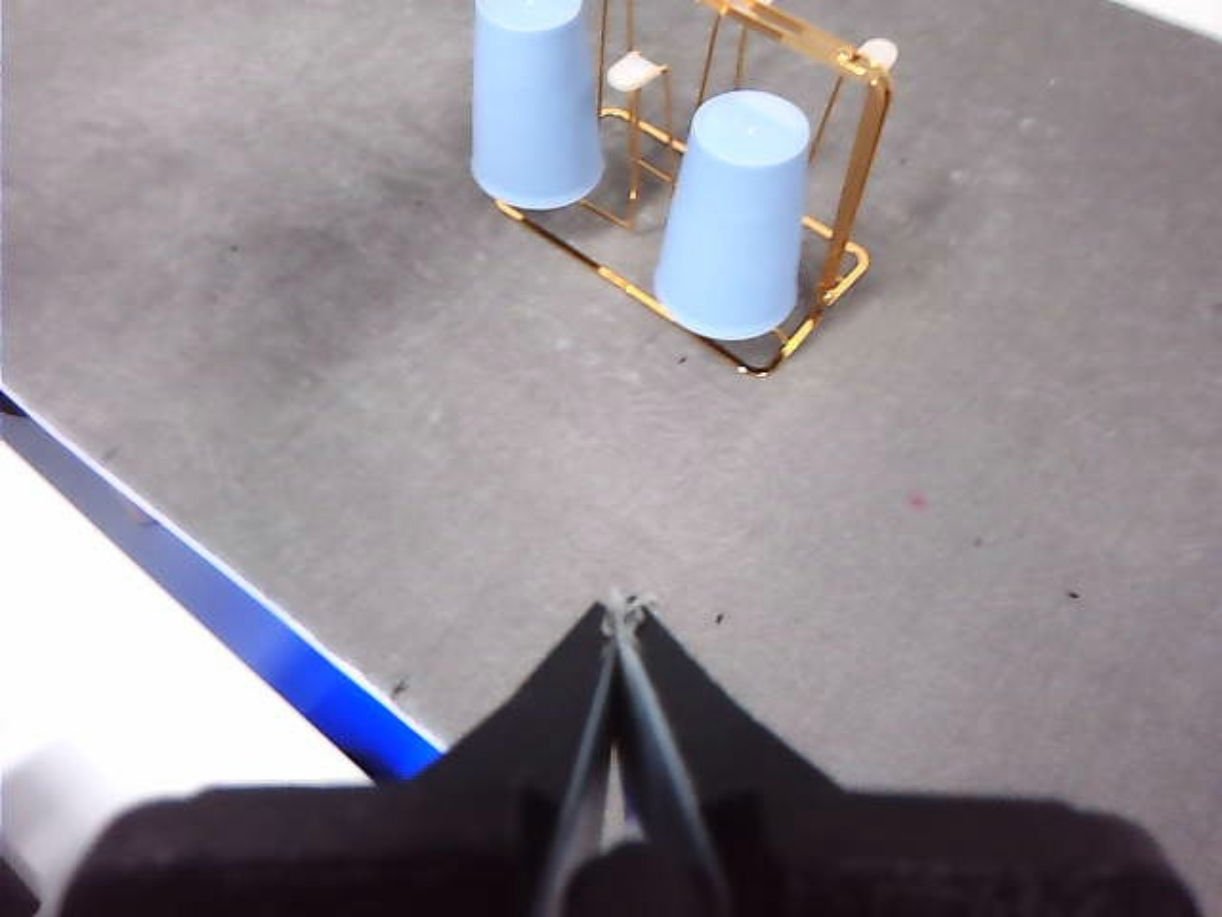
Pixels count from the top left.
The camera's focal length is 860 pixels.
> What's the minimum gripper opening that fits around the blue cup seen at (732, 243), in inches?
2.6
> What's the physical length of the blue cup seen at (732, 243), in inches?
5.0
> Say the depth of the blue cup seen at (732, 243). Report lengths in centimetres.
42.7
